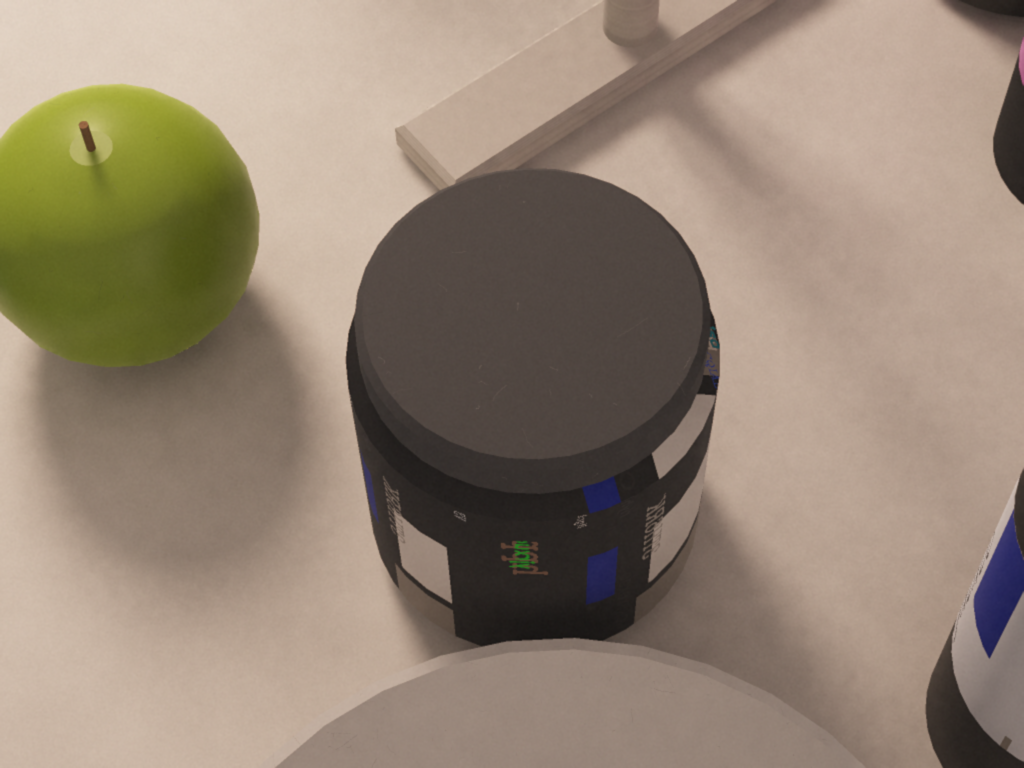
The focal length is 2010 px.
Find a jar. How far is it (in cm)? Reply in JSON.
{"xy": [533, 405], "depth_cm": 45.1}
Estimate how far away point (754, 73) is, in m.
0.630
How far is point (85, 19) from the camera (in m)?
0.645
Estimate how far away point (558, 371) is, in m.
0.455
